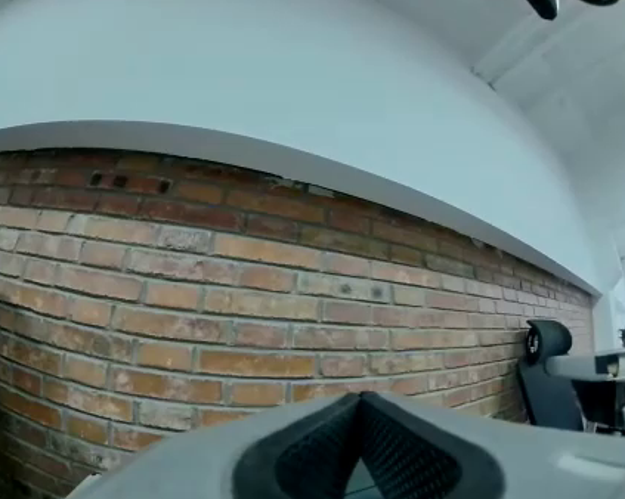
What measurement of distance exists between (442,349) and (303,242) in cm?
48.0

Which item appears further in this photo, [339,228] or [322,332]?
[339,228]

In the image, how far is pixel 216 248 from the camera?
1.552 feet

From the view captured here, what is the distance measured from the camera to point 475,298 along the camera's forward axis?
60.6 centimetres

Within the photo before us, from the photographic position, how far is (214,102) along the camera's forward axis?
1.364 ft

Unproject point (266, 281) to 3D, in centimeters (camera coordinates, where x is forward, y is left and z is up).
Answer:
(47.3, 9.7, -6.5)

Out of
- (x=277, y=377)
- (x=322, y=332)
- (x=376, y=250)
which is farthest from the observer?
(x=376, y=250)

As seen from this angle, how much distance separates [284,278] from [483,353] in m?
0.68

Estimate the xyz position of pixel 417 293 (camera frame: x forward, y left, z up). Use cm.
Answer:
(55.4, -28.5, -11.5)

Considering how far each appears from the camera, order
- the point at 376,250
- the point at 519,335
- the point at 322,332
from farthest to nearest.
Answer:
the point at 519,335 > the point at 376,250 > the point at 322,332

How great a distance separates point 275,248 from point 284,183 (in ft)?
0.56

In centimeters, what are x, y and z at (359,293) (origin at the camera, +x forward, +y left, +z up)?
(51.3, -11.1, -10.3)

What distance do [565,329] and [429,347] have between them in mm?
744

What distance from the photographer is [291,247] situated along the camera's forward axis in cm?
51.3

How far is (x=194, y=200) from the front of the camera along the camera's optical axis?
1.630 ft

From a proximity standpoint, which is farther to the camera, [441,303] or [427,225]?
[427,225]

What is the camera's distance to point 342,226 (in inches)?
22.17

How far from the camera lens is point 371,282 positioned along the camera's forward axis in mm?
531

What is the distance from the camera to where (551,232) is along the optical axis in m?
0.71

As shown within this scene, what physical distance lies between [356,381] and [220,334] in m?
0.31

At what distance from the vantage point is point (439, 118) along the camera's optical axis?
62.6 cm

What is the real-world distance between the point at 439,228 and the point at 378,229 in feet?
0.80

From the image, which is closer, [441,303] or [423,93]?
[441,303]
